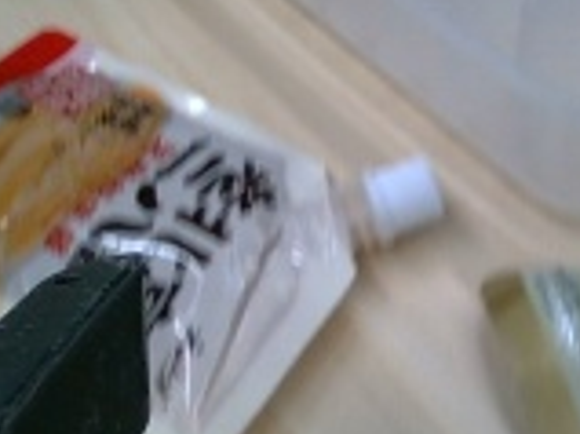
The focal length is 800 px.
Q1. Tell me the distance from the viewpoint to the spout pouch seen at (107, 220). Measure in metres.
A1. 0.211 metres

Q2. What is the distance between the camera and pixel (242, 373) in metres?
A2. 0.185 metres

Q3. how far away is pixel (45, 268) from the camera in this shot
Measure in metres.
A3. 0.211 metres

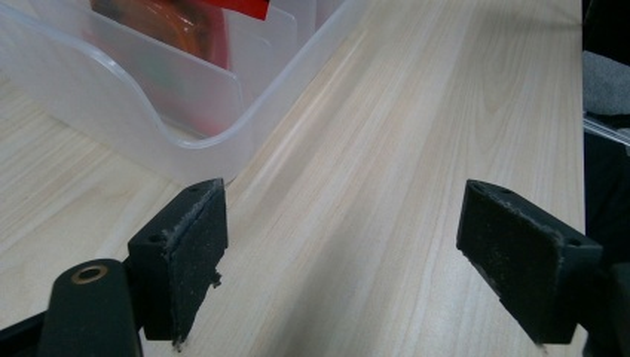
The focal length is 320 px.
Q4. Tell me the distance from the viewpoint to the bin seen at (150, 125). Measure in metres.
A4. 0.121 metres

Q5. What is the distance between the camera and pixel (543, 130) in metres?
A5. 0.236 metres

Q6. how far away is pixel (626, 158) from the camera in this shot
Measure in metres.
A6. 0.322 metres

